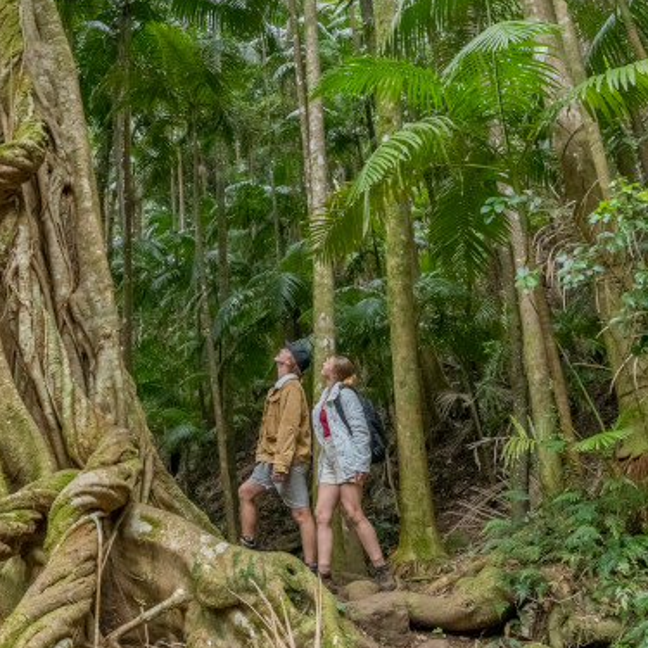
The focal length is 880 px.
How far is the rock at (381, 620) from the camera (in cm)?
393.0
